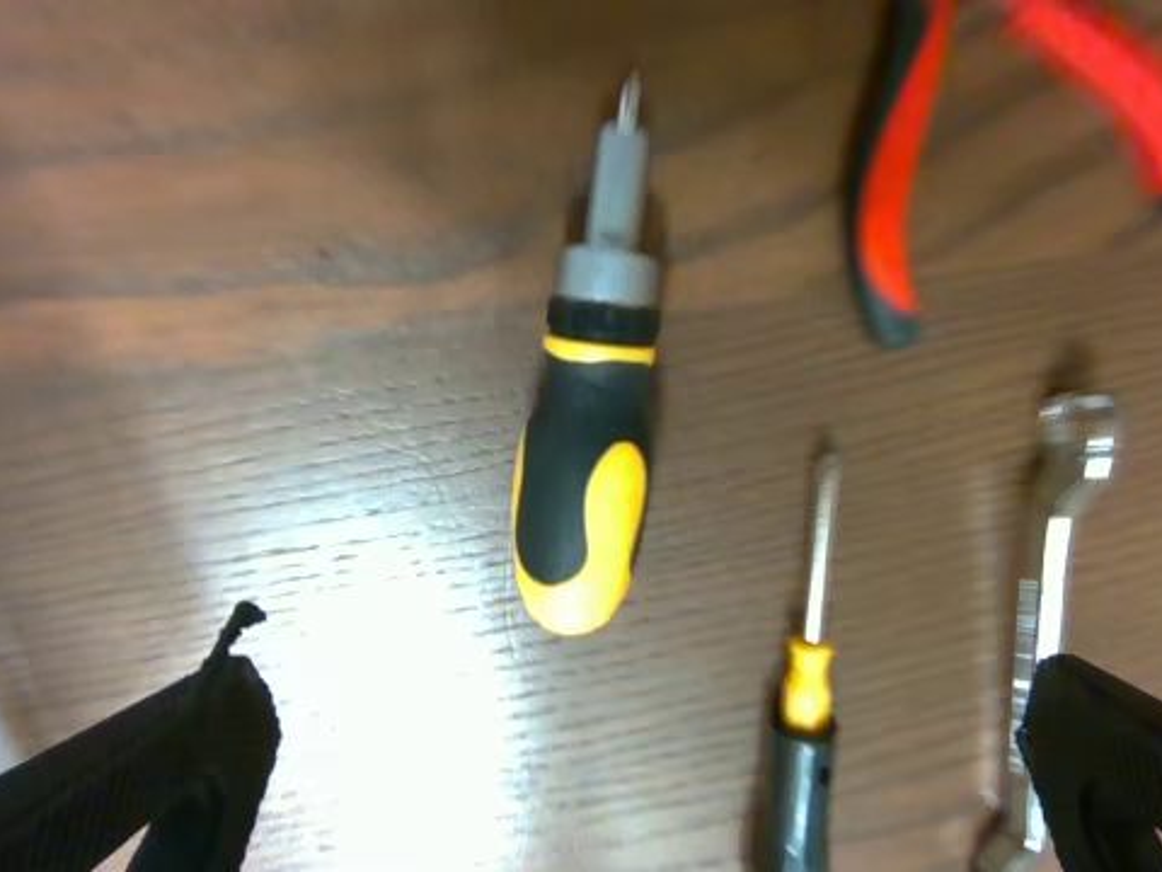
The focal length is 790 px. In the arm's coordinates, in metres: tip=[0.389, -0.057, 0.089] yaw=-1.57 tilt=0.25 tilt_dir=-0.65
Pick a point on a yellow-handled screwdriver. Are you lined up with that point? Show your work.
Yellow-handled screwdriver: pixel (582, 468)
Going straight down, the gripper lands at: (590, 519)
Offset right in the image ≈ -0.001 m
Offset up in the image ≈ 0.011 m
Image right, in the arm's axes = (cos(yaw), sin(yaw)) = (cos(-1.57), sin(-1.57)) = (0.001, -1.000)
Image up, in the arm's axes = (-sin(yaw), cos(yaw)) = (1.000, 0.001)
Move = offset right * image right + offset up * image up = -0.001 * (0.001, -1.000) + 0.011 * (1.000, 0.001) = (0.011, 0.001) m
New position = tip + move = (0.389, -0.057) + (0.011, 0.001) = (0.400, -0.056) m
Distance to move = sqrt(0.011^2 + 0.001^2) = 0.011 m
Lined up (within 0.02 m)? 0.011 < 0.02, so yes
